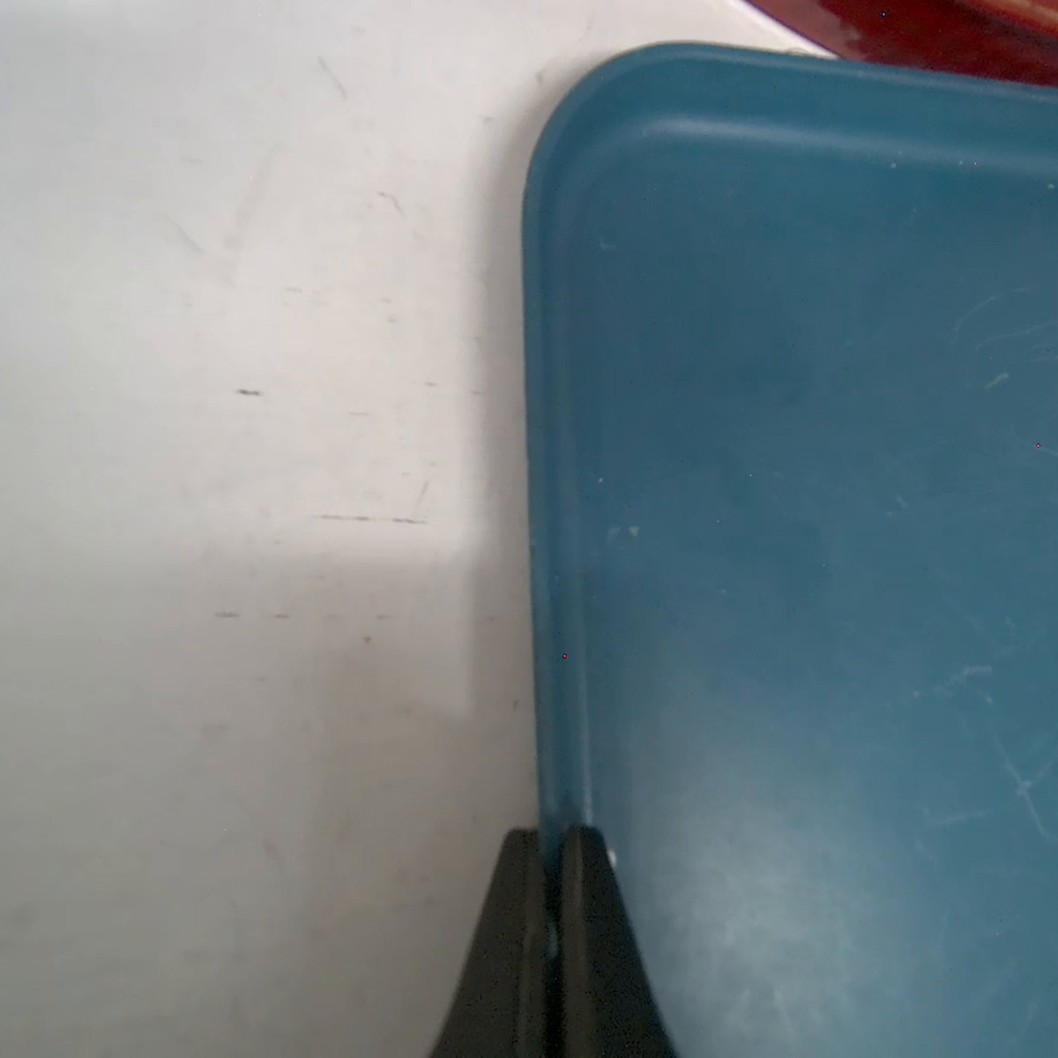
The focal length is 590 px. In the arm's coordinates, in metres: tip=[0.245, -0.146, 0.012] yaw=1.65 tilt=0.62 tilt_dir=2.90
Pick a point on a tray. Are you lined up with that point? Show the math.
Tray: at (556, 458)
Spot straight below the gripper: (564, 852)
Gap right in the picture ≈ 0.000 m
Gap up in the picture ≈ 0.060 m
Picture right, in the arm's axes = (cos(yaw), sin(yaw)) = (cos(1.65), sin(1.65)) = (-0.079, 0.997)
Picture up, in the arm's axes = (-sin(yaw), cos(yaw)) = (-0.997, -0.079)
Move = gap right * picture right + gap up * picture up = 0.000 * (-0.079, 0.997) + 0.060 * (-0.997, -0.079) = (-0.060, -0.005) m
Target = tip + move = (0.245, -0.146) + (-0.060, -0.005) = (0.185, -0.151) m
Distance to move = sqrt((-0.060)^2 + (-0.005)^2) = 0.060 m
Lined up (within 0.02 m)? 0.060 >= 0.02, so no
